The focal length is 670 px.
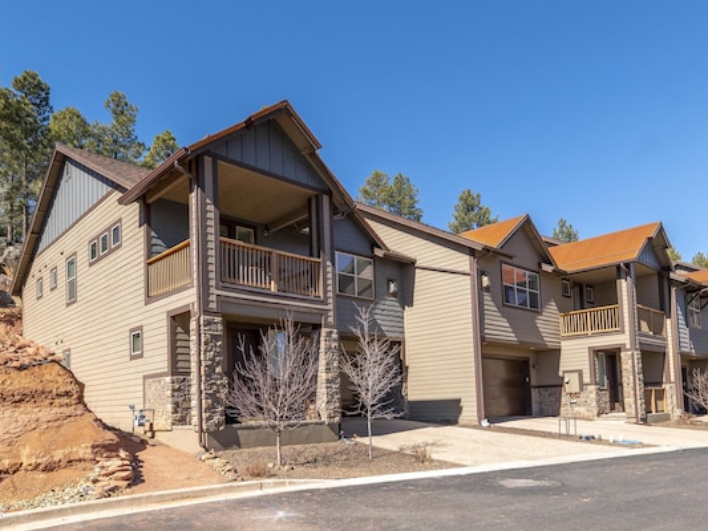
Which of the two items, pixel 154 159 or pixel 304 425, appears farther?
pixel 154 159

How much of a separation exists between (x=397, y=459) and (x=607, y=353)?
50.8ft

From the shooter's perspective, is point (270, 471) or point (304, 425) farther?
point (304, 425)

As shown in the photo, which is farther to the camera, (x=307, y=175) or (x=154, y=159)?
(x=154, y=159)

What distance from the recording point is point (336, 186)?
17.9 m

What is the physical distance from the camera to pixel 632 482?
11841mm

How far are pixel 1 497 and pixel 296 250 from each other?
1179 cm

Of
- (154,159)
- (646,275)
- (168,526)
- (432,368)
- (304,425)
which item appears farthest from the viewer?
(154,159)

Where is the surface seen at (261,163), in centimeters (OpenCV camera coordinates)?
(-227, -247, 1627)

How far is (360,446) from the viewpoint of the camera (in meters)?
16.2

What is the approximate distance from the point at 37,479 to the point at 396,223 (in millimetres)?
16670

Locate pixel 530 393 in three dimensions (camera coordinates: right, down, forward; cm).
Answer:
(699, 508, 2691)

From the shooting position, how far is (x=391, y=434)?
18.9 meters

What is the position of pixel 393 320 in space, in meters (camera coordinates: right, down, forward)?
(1.38, 1.92, 23.44)

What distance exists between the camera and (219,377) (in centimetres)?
1445

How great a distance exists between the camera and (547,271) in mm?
26500

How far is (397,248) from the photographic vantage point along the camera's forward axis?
2472 cm

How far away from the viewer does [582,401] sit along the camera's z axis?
2553 centimetres

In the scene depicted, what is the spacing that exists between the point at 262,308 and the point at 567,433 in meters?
10.4

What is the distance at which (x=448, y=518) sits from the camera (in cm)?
897

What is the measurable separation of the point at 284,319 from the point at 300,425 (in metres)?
2.54

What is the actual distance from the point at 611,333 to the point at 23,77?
3388 centimetres

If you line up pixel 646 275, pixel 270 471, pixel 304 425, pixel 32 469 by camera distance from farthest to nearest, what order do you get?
pixel 646 275, pixel 304 425, pixel 270 471, pixel 32 469
